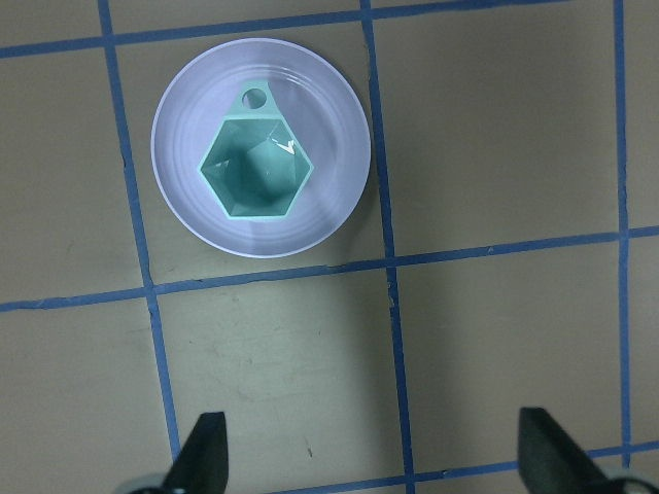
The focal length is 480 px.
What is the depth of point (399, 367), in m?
0.499
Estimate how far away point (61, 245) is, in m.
0.467
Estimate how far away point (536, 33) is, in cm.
45.9
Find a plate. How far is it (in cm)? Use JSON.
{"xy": [316, 100], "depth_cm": 44.9}
